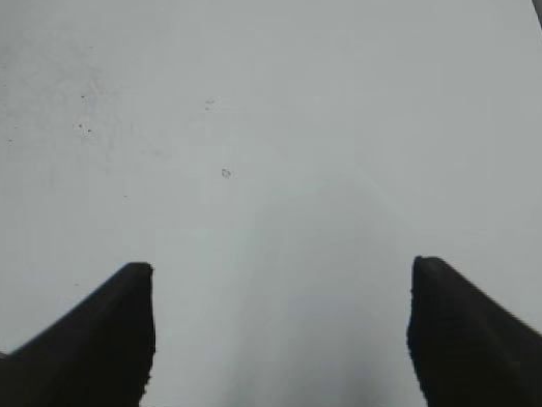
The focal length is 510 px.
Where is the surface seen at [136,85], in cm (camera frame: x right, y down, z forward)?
(-12.1, -10.6, 46.2)

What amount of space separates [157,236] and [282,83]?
194 millimetres

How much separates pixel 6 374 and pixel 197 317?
0.881 feet

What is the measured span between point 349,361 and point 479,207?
0.170m

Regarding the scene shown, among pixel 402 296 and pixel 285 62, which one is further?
pixel 285 62

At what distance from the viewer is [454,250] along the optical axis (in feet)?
1.246

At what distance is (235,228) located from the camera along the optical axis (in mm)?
381

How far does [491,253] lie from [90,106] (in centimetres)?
34.9

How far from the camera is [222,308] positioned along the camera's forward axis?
345 millimetres

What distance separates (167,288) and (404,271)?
0.168 meters

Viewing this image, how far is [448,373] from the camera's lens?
98 millimetres

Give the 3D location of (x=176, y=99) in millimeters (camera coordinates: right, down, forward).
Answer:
(-84, -92, 454)

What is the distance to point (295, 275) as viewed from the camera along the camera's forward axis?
1.183 ft

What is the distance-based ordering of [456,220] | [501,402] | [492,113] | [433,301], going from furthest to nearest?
[492,113] > [456,220] > [433,301] > [501,402]

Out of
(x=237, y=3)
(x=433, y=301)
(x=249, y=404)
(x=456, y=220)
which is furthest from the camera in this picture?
(x=237, y=3)

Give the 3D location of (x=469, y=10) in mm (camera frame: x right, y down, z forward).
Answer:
(221, -214, 557)

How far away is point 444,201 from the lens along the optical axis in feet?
1.329

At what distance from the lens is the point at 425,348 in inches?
4.33

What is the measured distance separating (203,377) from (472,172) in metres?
0.271

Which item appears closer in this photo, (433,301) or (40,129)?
(433,301)

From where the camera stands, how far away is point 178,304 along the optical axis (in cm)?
34.4

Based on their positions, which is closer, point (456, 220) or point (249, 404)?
point (249, 404)

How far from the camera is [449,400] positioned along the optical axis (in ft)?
0.323
